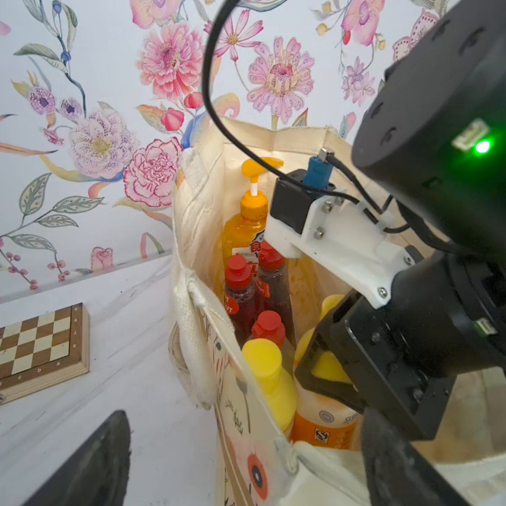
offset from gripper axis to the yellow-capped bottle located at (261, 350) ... 1.1cm right, 6.9cm down
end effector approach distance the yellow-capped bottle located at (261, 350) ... 10.6cm
